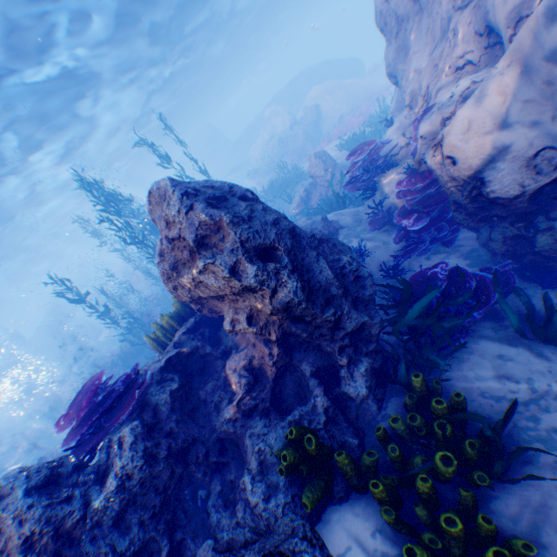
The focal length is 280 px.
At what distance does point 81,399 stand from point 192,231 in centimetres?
295

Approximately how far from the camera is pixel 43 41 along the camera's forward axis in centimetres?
1162

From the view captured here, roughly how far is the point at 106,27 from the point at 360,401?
19.7m

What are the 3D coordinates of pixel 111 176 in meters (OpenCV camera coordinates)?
(-20.53, -12.60, 34.31)

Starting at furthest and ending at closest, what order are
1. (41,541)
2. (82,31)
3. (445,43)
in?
(82,31), (445,43), (41,541)

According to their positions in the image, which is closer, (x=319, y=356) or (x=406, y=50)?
(x=319, y=356)

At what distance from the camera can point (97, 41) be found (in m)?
14.0

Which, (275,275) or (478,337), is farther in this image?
(478,337)

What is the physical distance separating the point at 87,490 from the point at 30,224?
32464mm

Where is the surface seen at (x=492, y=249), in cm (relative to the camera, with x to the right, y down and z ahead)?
(413, -56, 538)

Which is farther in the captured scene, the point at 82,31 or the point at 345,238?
the point at 82,31

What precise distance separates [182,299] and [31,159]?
835 inches

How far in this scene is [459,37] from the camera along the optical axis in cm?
633

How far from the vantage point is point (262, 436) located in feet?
12.7

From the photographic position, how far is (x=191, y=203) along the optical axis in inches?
150

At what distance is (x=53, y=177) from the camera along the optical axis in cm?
2245

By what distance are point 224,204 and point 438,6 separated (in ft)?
24.6

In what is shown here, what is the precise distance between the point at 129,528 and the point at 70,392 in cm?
1452

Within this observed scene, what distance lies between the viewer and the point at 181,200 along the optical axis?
12.4 ft

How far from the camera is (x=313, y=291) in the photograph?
3998 mm

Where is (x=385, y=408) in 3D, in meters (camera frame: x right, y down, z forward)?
(1.55, 1.87, 4.01)

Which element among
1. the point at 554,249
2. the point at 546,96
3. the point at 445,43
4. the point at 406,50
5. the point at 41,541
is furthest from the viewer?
the point at 406,50

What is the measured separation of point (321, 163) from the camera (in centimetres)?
1370
